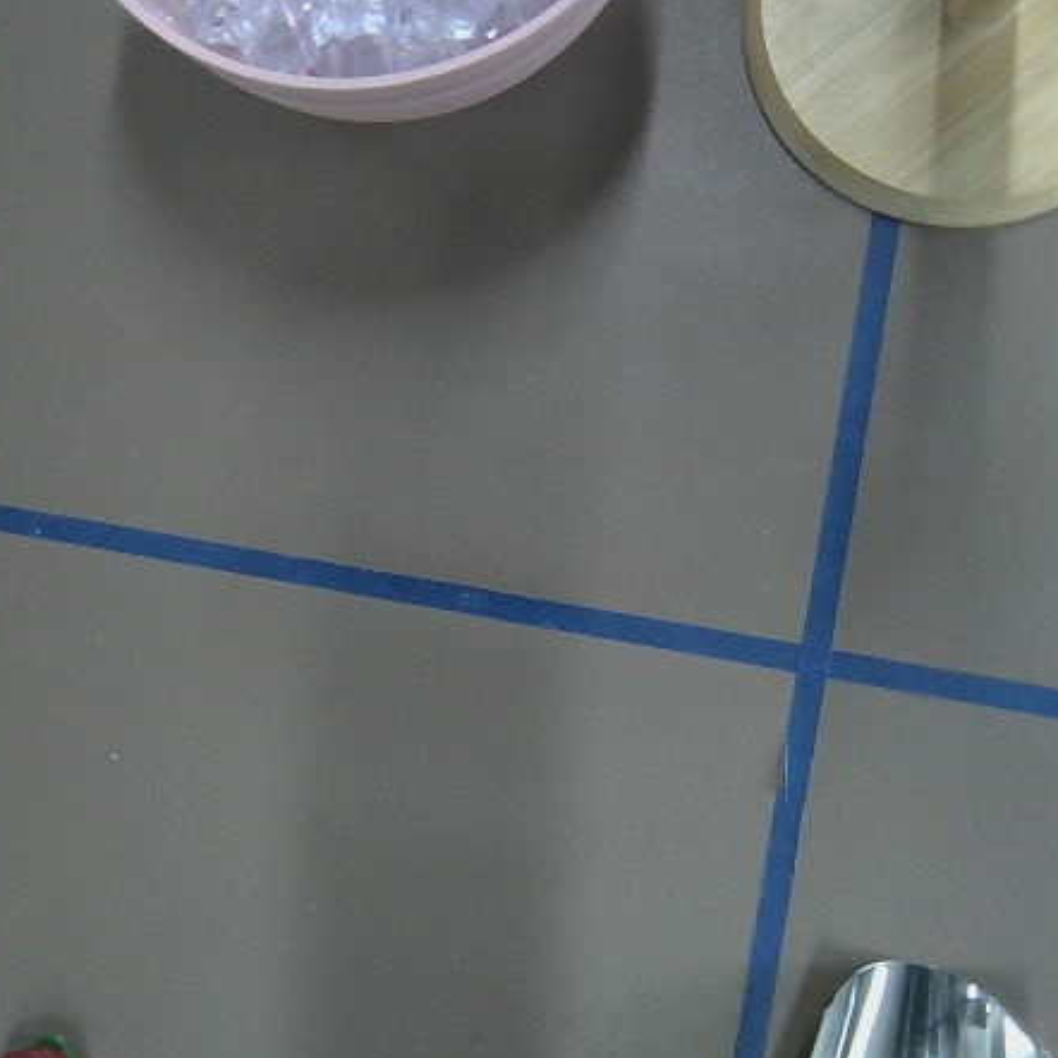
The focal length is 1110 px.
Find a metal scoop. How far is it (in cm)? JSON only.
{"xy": [913, 1035], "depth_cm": 35.7}
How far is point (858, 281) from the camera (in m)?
0.388
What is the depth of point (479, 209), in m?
0.406
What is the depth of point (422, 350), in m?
0.405
